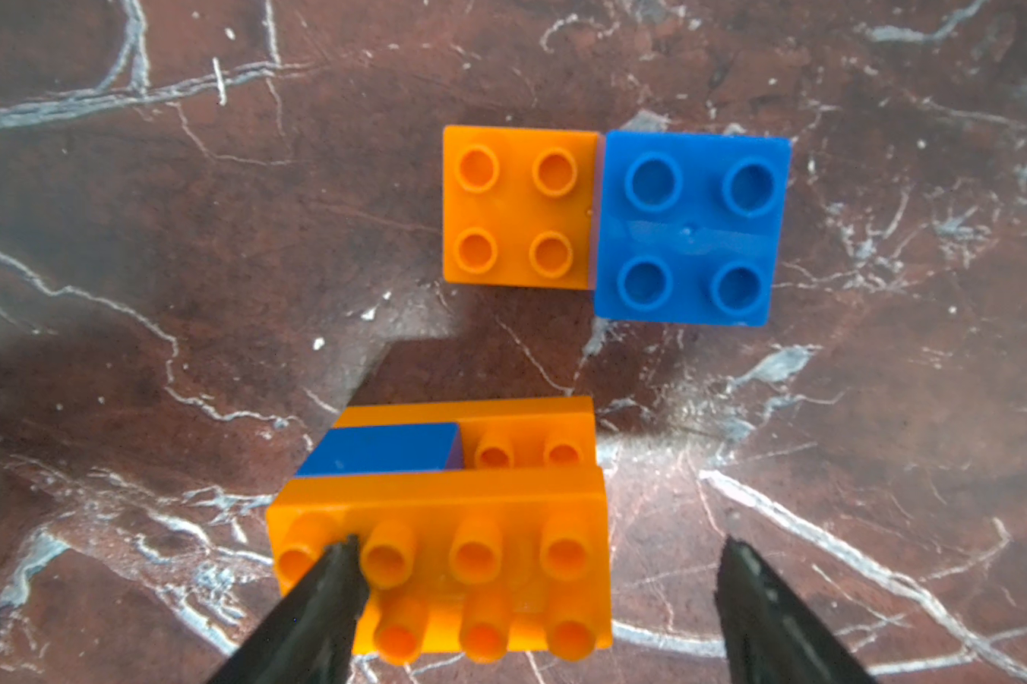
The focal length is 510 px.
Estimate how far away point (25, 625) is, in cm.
15.2
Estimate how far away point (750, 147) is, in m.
0.09
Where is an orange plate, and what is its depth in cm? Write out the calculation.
Location: (485, 547)
Edges: (276, 572), (608, 562)
Span in the image = √((608 - 276)² + (572 - 562)²) = 332 px
Actual span ≈ 6.2 cm
Depth = focal length × actual span / span in the image = 510 × 6.2 / 332 = 9.5 cm
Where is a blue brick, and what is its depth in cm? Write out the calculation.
Location: (693, 193)
Edges: (597, 224), (779, 233)
Span in the image = √((779 - 597)² + (233 - 224)²) = 182 px
Actual span ≈ 3.2 cm
Depth = focal length × actual span / span in the image = 510 × 3.2 / 182 = 9.0 cm
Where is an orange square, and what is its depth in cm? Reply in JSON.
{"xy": [515, 174], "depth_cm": 10.8}
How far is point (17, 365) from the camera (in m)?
0.13
